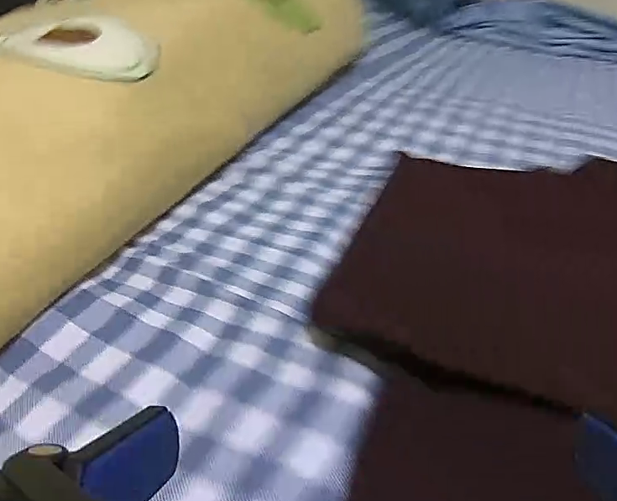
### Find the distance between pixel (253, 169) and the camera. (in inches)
About 21.3 in

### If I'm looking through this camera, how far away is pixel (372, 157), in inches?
About 22.8 in

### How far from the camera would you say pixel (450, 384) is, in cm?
About 27.9 cm

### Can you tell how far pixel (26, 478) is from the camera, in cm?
About 8.6 cm

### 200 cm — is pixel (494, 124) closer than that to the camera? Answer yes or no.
Yes

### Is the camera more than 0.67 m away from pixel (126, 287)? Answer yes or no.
No

